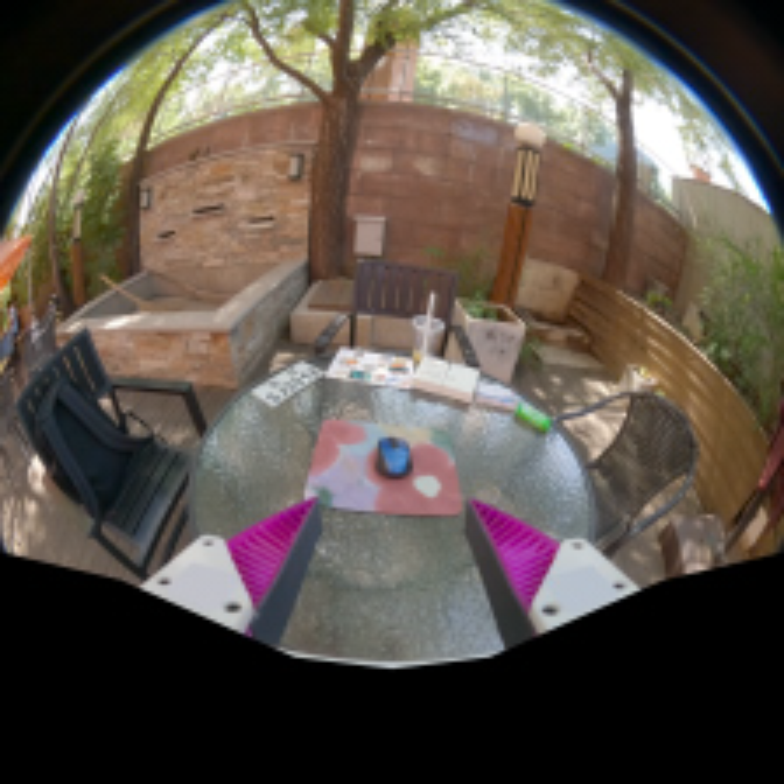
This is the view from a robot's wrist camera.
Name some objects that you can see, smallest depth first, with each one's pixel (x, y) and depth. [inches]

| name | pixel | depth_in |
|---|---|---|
| colorful mouse pad | [344, 477] | 19.6 |
| blue computer mouse | [393, 453] | 20.3 |
| green marker | [526, 414] | 26.4 |
| sticker sheet | [299, 376] | 28.5 |
| open book | [439, 376] | 29.3 |
| sticker sheet | [351, 365] | 31.1 |
| plastic cup with straw | [421, 348] | 32.3 |
| black metal chair | [379, 288] | 54.9 |
| wooden lamp post | [519, 190] | 71.3 |
| white planter | [498, 341] | 76.5 |

